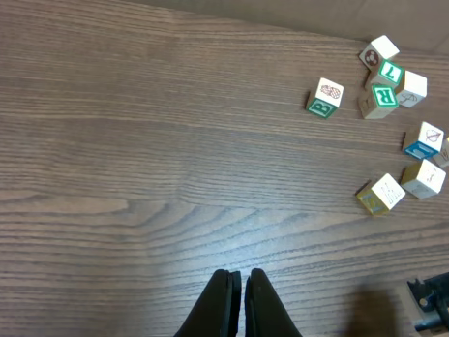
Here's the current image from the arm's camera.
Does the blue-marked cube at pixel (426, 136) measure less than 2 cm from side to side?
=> no
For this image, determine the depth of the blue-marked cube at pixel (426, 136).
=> 36.9 cm
